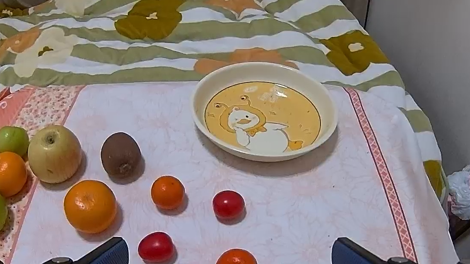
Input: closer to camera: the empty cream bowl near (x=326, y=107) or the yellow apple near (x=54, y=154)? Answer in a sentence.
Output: Of the two, the empty cream bowl near (x=326, y=107) and the yellow apple near (x=54, y=154), the one nearest the camera is the yellow apple.
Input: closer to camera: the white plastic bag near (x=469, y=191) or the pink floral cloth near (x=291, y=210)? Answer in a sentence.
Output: Of the two, the white plastic bag near (x=469, y=191) and the pink floral cloth near (x=291, y=210), the one nearest the camera is the pink floral cloth.
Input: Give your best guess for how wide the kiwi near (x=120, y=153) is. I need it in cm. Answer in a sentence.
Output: The estimated width of the kiwi near (x=120, y=153) is 5.0 cm.
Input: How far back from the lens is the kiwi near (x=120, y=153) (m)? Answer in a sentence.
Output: The kiwi near (x=120, y=153) lies at roughly 0.358 m from the camera.
